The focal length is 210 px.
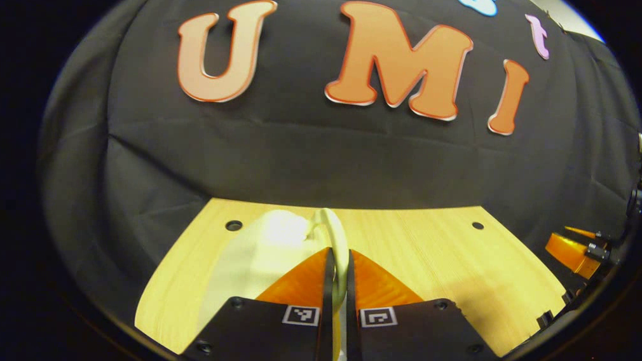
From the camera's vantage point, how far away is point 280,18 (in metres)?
0.327

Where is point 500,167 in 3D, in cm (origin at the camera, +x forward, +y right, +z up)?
(63.7, 78.8, 4.9)

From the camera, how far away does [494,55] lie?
0.339 meters

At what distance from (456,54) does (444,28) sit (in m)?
0.093

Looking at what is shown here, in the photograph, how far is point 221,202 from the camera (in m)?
0.743

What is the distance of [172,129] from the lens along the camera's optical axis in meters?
0.501

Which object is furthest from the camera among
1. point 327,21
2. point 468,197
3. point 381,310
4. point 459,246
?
point 468,197

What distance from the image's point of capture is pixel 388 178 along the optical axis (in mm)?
645

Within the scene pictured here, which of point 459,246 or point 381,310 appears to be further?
point 459,246

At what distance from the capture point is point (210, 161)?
0.583m

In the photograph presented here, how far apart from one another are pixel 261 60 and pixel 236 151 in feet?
0.987

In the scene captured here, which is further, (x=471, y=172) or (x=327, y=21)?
(x=471, y=172)

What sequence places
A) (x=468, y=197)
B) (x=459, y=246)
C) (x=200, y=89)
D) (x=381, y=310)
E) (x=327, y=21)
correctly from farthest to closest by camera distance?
(x=468, y=197) > (x=459, y=246) > (x=200, y=89) > (x=327, y=21) > (x=381, y=310)

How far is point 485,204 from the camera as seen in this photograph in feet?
2.579

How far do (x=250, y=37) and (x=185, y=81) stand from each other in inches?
9.19

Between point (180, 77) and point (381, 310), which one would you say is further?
point (180, 77)

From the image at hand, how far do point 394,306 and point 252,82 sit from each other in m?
0.540

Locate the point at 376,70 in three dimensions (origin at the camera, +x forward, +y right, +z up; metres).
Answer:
(0.420, 0.132, 0.307)

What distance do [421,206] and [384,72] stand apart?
59.8 centimetres

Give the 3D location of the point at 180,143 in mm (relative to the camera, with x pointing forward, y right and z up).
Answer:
(534, -460, 124)

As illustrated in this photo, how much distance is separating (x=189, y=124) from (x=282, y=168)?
1.104 ft

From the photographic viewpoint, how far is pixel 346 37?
365 mm

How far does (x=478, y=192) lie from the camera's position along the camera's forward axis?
2.372 ft
